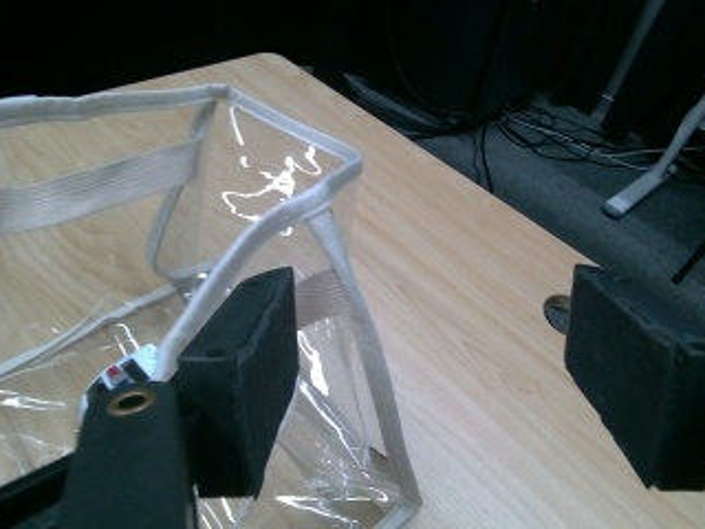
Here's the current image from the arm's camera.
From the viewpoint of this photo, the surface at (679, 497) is 12.3 inches away.
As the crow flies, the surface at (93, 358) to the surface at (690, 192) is 78.0 inches.
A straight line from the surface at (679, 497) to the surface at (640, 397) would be 13.1 inches long.
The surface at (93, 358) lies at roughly 13.7 inches from the camera.
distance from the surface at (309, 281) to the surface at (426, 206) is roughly 12.3 inches
